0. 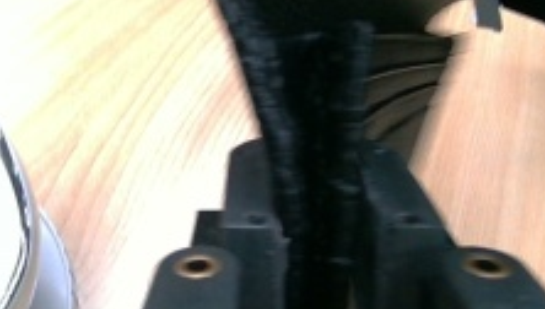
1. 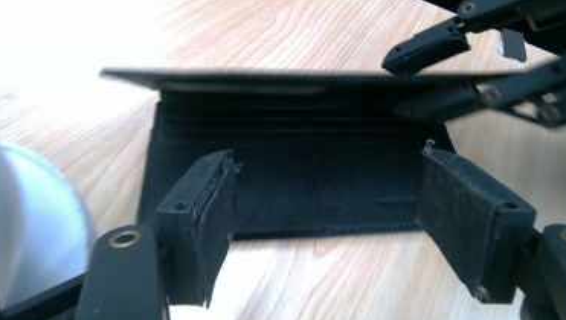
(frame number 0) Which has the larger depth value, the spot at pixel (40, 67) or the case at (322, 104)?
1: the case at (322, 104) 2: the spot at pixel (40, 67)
2
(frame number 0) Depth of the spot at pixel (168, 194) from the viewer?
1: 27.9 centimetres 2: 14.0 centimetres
1
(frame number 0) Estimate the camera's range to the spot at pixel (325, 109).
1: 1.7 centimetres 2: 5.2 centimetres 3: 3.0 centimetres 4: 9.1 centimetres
4
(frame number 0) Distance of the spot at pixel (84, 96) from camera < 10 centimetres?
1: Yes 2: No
2
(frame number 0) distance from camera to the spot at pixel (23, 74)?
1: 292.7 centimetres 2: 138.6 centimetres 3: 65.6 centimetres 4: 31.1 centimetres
4
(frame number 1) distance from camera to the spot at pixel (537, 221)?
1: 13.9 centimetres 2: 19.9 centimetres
2
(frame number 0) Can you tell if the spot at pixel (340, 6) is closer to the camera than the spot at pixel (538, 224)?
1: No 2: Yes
2
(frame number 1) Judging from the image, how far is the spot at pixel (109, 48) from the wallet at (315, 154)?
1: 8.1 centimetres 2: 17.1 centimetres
2
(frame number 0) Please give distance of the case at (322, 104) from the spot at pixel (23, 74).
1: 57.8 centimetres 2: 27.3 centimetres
2
